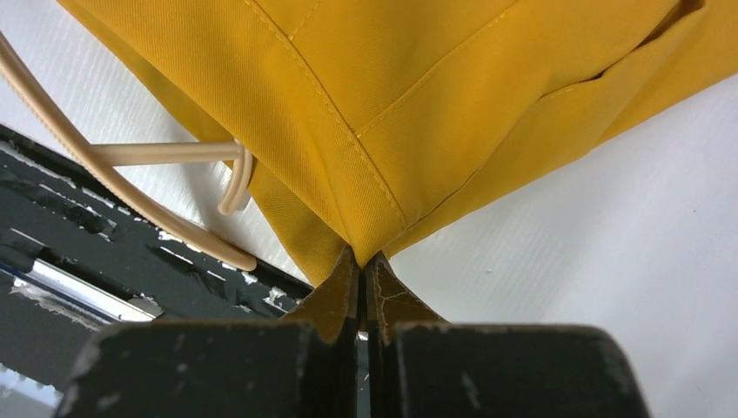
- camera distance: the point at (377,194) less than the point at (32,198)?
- yes
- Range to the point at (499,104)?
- About 161 millimetres from the camera.
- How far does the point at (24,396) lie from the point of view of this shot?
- Roughly 213 millimetres.
